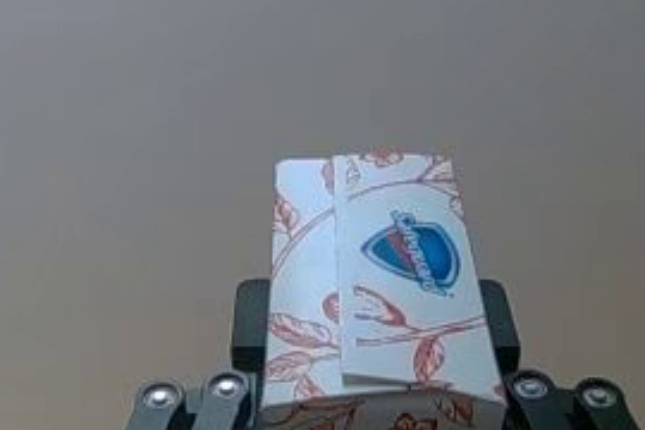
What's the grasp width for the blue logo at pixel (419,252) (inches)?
0.6 in.
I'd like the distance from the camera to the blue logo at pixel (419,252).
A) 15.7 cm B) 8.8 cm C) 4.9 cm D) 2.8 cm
A
